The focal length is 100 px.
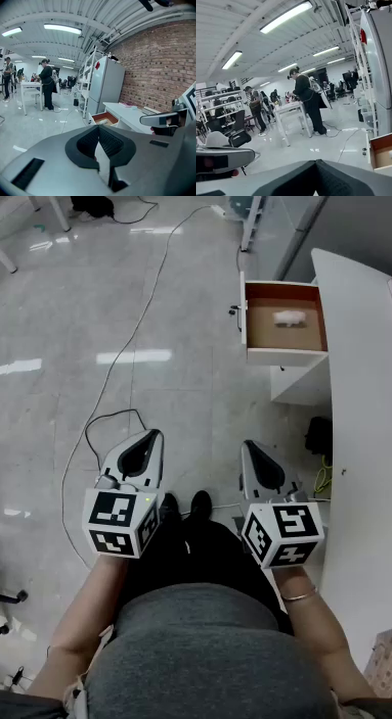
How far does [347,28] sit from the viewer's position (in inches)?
121.88

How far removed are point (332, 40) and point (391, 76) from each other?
13.696 feet

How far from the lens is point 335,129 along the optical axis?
2.070m

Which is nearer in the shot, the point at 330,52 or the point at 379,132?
the point at 379,132

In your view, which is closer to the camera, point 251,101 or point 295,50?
point 251,101

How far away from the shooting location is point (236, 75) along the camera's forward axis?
4.544 meters

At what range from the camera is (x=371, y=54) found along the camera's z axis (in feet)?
2.483

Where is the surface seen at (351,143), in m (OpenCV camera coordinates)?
(0.887, 0.719, 1.365)

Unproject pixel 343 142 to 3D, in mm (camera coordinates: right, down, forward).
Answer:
(818, 742, 1495)

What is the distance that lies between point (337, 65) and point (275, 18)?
3.257 meters

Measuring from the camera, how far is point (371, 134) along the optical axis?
4.468 ft

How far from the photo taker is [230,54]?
3168 mm

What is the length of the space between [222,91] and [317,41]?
4.379 metres

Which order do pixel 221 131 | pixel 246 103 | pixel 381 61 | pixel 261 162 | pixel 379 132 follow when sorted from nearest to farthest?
pixel 381 61
pixel 379 132
pixel 261 162
pixel 221 131
pixel 246 103

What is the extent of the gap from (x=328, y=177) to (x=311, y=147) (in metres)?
1.864

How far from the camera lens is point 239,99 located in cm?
412.1

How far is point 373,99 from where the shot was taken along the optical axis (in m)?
1.091

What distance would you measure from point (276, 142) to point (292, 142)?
508 millimetres

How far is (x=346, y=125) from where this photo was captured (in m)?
2.082

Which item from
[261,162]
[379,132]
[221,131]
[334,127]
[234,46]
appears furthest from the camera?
[221,131]

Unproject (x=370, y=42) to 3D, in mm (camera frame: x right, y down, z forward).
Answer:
(631, -506, 700)

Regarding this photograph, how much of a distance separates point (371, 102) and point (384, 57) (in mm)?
712

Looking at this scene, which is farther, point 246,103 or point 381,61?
point 246,103
